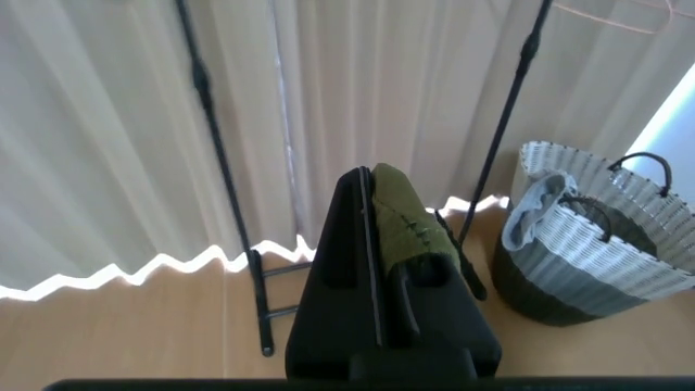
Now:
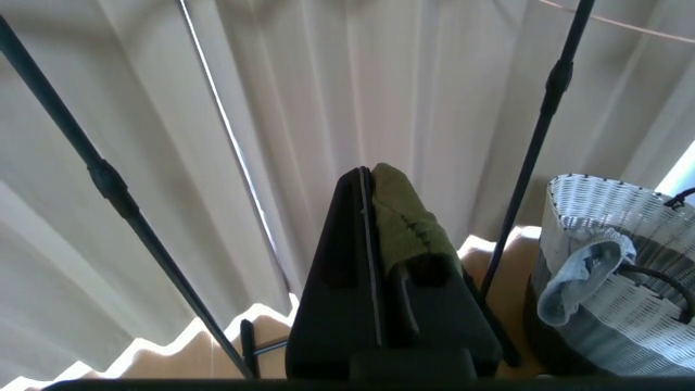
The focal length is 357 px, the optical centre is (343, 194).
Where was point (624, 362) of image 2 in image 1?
[565, 284]
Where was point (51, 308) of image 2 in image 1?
[102, 210]
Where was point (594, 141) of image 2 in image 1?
[561, 120]
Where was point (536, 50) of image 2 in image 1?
[519, 33]
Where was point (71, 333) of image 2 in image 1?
[111, 237]
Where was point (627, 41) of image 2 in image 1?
[589, 35]
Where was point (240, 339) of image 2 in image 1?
[249, 268]
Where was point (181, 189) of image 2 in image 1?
[227, 114]
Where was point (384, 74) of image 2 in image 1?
[400, 35]
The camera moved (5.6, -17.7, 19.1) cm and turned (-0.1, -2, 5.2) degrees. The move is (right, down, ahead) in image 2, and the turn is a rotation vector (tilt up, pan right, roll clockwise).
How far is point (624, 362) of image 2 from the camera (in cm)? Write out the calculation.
Match in image 1: (565, 284)
Lens distortion: small
Corrected for the turn = (565, 284) rotated by (0.1, 2, -5.2) degrees = (590, 264)
Shift in y = 264 - 362 = -98 px
Pixels from centre = 264 - 194 = 70 px
Depth = (focal length × move down - pixels from centre × move ahead) / shift = (357 × (-17.7) - 70 × 19.1) / (-98) = (-6318.9 - 1337) / (-98) = -7655.9 / (-98) = 78.1 cm
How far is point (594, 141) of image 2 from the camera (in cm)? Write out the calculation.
Match in image 1: (561, 120)
Lens distortion: small
Corrected for the turn = (561, 120) rotated by (0.1, 2, -5.2) degrees = (571, 97)
Shift in y = 97 - 141 = -44 px
Pixels from centre = 97 - 194 = -97 px
Depth = (focal length × move down - pixels from centre × move ahead) / shift = (357 × (-17.7) - (-97) × 19.1) / (-44) = (-6318.9 - (-1852.7)) / (-44) = -4466.2 / (-44) = 101.5 cm
